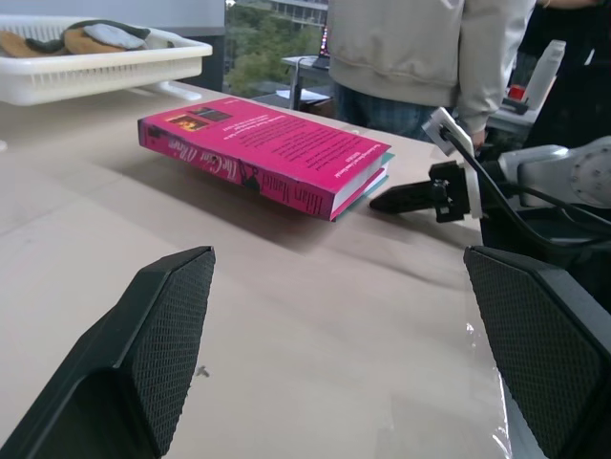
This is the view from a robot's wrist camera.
[request] What's the distance from my viewpoint to the spot at 307,216? In centimetres, please.
[reply] I'd say 39.9 centimetres.
[request] Nearer to camera: the person @ 430,48, or the spot at 190,137?
[reply] The spot at 190,137 is the nearer one.
[request] Roughly how much farther back than the spot at 550,440 is the spot at 393,27? In centimetres, please.
[reply] Roughly 75.7 centimetres farther from the camera.
[request] Report the point-to-point distance between the spot at 550,440 and the spot at 364,49. In centimetres, please.
[reply] Close to 92.7 centimetres.
